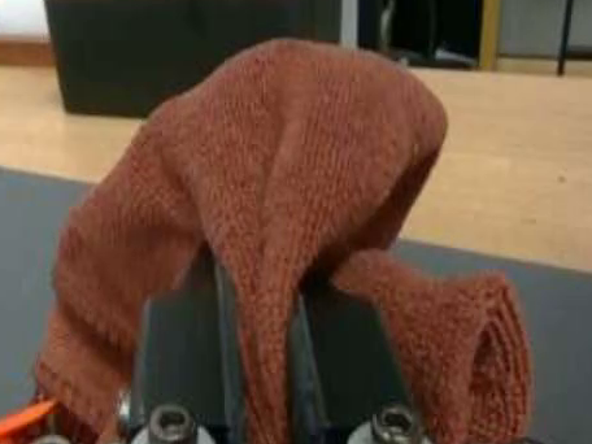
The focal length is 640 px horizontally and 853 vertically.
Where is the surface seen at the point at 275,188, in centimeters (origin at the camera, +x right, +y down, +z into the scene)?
(-0.5, -0.5, 13.1)

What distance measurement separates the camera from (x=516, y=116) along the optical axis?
1.681 ft

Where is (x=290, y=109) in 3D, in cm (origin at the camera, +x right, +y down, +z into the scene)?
(-0.2, -1.9, 14.8)

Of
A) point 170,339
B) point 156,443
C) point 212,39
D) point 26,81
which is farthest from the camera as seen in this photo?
point 26,81

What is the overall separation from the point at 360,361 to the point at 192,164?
0.057 metres

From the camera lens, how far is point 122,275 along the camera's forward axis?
5.94 inches

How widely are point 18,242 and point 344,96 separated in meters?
0.283

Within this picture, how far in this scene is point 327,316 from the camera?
11.1 cm

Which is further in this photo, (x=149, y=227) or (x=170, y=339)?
(x=149, y=227)

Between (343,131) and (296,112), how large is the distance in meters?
0.011

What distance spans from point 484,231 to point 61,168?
0.957 feet

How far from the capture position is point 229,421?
89 mm

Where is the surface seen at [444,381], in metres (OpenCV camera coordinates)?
(0.027, 0.022, 0.122)

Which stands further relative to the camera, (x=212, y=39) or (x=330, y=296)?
(x=212, y=39)

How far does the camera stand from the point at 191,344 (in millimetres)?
103

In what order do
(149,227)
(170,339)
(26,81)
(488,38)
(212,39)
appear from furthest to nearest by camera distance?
1. (488,38)
2. (26,81)
3. (212,39)
4. (149,227)
5. (170,339)

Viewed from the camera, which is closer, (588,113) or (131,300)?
(131,300)

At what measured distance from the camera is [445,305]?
5.00 inches

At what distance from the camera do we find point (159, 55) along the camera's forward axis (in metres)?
0.510

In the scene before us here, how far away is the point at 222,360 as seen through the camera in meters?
0.101

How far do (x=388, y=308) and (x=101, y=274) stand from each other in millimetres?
71

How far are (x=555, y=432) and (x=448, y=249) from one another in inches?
4.58

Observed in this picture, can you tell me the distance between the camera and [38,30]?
710 millimetres
